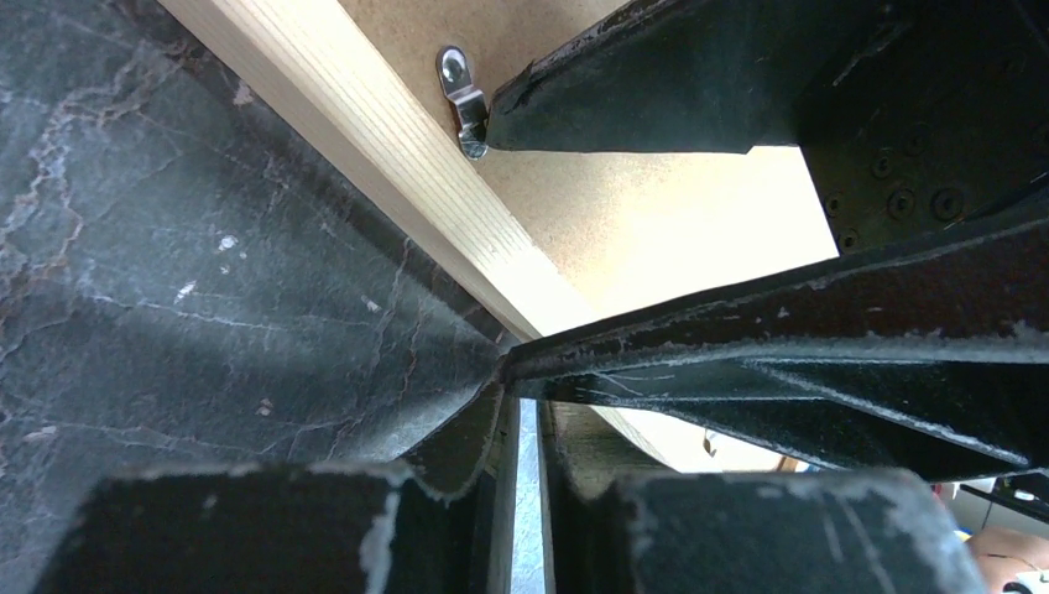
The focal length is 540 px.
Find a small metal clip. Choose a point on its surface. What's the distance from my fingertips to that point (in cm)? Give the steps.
Where the fingertips would meet: pixel (526, 365), depth: about 14.9 cm
Small metal clip: pixel (464, 93), depth: about 11.0 cm
Forward = object depth - fingertip depth = 11.0 - 14.9 = -3.9 cm
Right of the fingertips: about -1.2 cm
Down from the fingertips: about -6.1 cm
Straight-line distance = sqrt(forward^2 + right^2 + down^2) = sqrt((-3.9)^2 + (-1.2)^2 + (-6.1)^2) = 7.3 cm
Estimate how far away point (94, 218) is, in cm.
8.2
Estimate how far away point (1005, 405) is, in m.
0.082
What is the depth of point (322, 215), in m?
0.107
